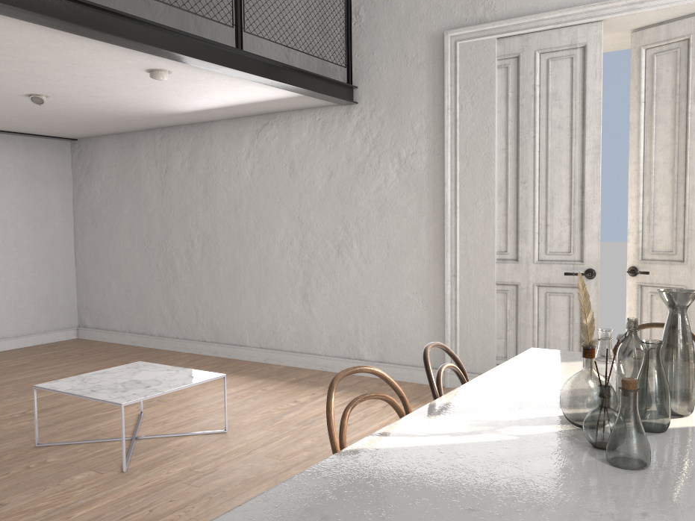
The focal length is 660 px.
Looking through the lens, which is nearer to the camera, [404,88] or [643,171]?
[643,171]

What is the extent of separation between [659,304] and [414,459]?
3.98 m

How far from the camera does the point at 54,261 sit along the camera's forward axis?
7.98 meters

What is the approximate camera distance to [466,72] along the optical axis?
5.37 metres

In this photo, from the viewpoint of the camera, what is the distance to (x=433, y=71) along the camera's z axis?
18.1 feet

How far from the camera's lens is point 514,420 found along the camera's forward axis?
2.00 metres

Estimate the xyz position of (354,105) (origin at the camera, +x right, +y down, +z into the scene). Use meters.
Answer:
(0.06, -1.38, 5.94)

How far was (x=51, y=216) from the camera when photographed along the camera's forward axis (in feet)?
26.0

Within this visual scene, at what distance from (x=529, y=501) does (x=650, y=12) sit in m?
4.32

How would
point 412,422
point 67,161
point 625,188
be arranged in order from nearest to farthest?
1. point 412,422
2. point 67,161
3. point 625,188

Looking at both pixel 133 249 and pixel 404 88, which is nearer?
pixel 404 88

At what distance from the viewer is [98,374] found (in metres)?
4.41

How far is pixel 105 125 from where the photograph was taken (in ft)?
22.9

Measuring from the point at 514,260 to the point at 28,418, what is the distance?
3.86 meters

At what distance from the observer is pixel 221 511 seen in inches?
125

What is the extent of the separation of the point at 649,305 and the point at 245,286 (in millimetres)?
3737

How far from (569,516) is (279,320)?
5.30 meters

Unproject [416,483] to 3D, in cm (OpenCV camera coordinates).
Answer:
(16, 51, 152)

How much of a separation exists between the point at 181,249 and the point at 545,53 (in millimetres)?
4195

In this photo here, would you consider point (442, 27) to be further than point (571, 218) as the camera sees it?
Yes

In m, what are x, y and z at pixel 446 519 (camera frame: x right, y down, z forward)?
(0.20, 0.52, 1.34)

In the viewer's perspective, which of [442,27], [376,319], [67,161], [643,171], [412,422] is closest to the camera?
[412,422]

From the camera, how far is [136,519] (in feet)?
10.1
